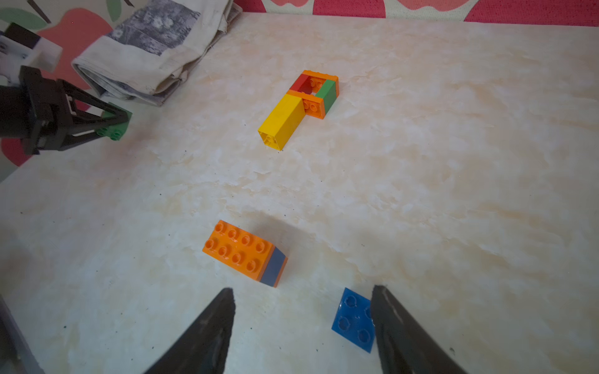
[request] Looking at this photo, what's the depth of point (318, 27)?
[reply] 47.6 centimeters
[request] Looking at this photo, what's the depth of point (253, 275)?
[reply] 18.0 centimeters
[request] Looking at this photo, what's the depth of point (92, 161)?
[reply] 39.4 centimeters
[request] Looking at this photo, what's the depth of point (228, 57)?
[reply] 48.7 centimeters
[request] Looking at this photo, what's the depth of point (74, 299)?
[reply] 26.5 centimeters
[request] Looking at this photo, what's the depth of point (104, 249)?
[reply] 29.4 centimeters
